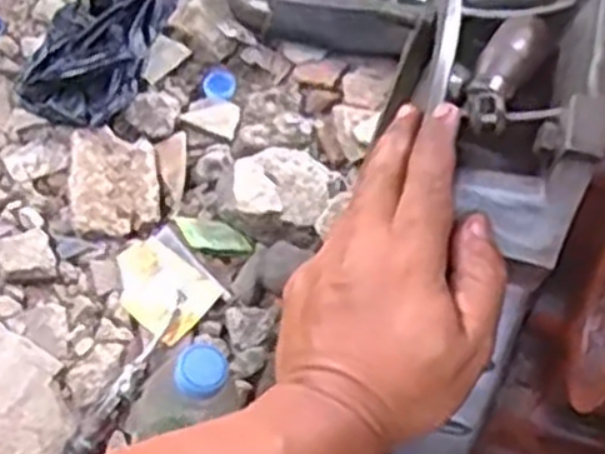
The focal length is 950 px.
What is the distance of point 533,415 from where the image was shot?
0.462 meters

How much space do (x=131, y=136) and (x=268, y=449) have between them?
665mm

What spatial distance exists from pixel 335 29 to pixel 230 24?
0.116 metres

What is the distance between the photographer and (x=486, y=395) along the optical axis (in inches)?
17.73

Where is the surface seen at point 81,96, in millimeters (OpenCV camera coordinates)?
(-226, -132, 959)

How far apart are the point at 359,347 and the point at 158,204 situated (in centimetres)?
56.1

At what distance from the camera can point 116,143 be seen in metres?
0.949

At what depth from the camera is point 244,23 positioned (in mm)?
1031

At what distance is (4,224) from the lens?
0.897 meters

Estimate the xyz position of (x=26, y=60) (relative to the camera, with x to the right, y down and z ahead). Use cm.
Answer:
(-29.7, -17.8, 100.5)

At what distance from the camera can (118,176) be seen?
0.928 meters

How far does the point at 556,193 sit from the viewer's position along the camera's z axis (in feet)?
1.387

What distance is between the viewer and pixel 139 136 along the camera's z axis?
0.957 meters

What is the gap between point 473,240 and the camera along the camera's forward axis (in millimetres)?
413

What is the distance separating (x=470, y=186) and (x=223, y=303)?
1.577 feet

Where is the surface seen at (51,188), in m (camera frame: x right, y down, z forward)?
(-0.249, -0.038, 0.926)
